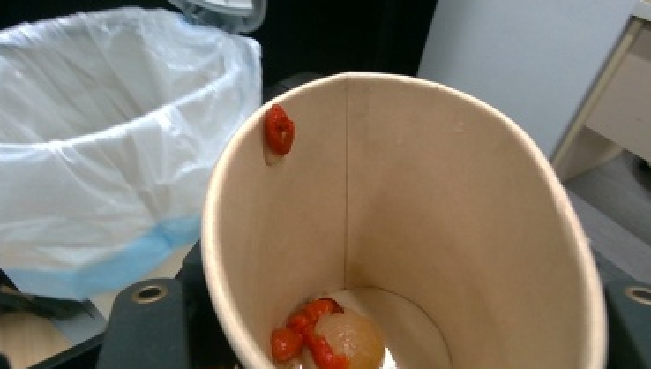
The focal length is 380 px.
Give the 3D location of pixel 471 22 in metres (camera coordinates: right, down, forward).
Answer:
(0.575, -0.636, 1.498)

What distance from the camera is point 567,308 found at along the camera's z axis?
2.60 inches

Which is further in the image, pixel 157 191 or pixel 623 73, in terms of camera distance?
pixel 623 73

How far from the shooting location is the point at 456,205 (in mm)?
112

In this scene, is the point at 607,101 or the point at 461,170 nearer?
the point at 461,170

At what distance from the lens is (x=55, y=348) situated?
0.365 metres

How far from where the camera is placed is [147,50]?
1.235 feet

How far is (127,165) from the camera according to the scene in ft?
0.804

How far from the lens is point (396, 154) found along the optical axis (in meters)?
0.123

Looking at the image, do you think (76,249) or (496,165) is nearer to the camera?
(496,165)

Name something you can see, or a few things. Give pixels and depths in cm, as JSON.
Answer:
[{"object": "cup", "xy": [404, 223], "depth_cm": 13.9}]

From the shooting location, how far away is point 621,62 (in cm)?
113.3

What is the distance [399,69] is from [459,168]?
158.2cm

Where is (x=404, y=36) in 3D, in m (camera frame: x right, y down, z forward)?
(0.309, -0.574, 1.490)

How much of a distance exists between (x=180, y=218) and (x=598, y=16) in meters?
1.380

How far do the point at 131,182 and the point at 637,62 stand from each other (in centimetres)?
139.2

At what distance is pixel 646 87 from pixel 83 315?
144.7 centimetres

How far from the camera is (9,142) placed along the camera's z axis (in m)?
0.332
